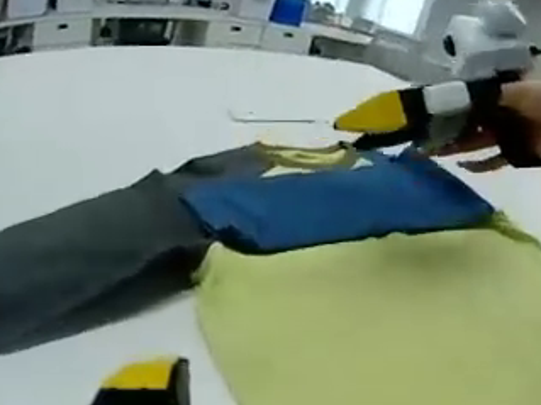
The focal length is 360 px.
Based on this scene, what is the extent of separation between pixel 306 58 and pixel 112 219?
3.210 feet

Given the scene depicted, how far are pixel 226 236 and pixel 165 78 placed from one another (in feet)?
1.637

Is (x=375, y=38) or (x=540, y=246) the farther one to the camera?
(x=375, y=38)

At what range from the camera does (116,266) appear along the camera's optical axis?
0.744 feet

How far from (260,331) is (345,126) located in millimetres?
145

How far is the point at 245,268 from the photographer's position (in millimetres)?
249

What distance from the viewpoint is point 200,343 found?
0.193m

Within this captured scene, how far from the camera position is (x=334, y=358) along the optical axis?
193mm

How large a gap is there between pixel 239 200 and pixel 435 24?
16.103ft

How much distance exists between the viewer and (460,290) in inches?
9.96

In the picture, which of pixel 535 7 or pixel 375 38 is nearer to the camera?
pixel 375 38

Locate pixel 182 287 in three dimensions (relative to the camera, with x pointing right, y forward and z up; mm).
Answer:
(-60, 228, -54)

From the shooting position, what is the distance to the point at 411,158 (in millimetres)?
451

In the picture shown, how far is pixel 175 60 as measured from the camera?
798 mm

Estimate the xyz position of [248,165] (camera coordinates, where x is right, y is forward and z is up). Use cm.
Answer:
(-2.4, 37.3, 3.8)

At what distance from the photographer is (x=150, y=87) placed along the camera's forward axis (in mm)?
591

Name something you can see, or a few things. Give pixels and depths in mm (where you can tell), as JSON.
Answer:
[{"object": "brown collar", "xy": [307, 160], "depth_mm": 415}, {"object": "white round bench", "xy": [34, 121]}]

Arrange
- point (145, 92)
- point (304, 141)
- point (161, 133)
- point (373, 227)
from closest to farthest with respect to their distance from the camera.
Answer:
1. point (373, 227)
2. point (161, 133)
3. point (304, 141)
4. point (145, 92)
